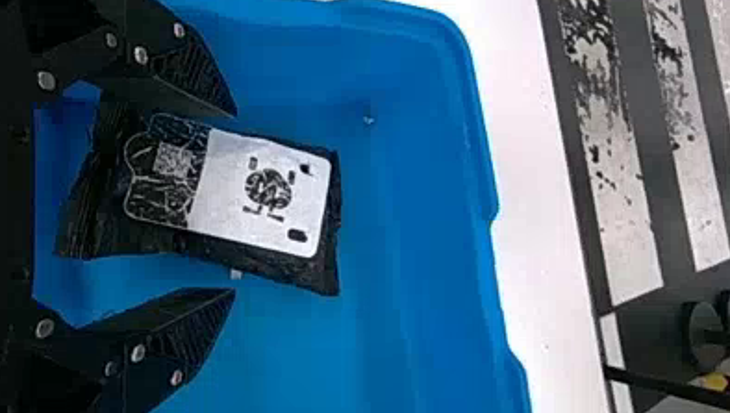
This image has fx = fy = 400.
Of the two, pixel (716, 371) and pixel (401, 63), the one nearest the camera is pixel (401, 63).
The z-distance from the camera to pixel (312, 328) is 25.5 centimetres.
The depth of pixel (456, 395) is 24.5 centimetres.
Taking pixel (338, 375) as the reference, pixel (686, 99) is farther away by 185.5 centimetres.
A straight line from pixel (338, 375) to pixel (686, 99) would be 264.4 centimetres long.
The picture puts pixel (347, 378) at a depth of 26.1 centimetres.
